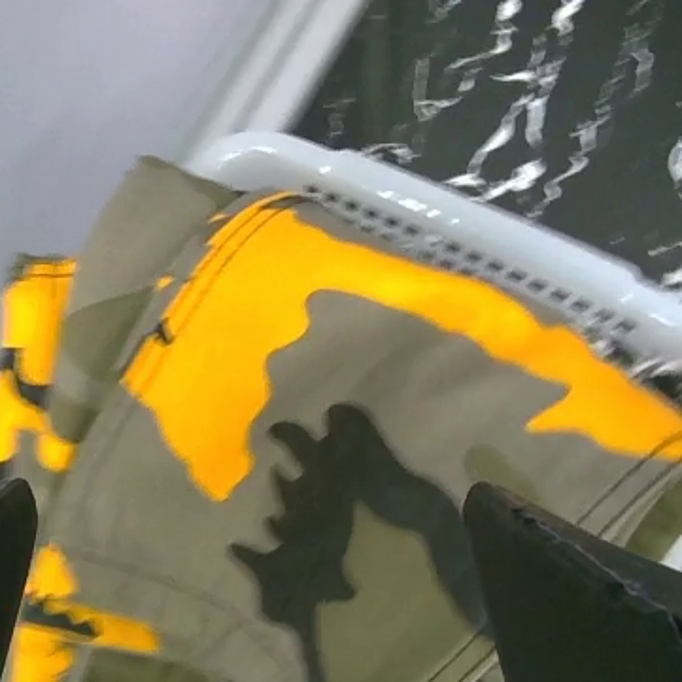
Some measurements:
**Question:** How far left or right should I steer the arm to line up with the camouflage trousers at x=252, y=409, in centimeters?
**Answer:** left 0.4

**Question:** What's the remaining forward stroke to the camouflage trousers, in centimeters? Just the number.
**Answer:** 10.0

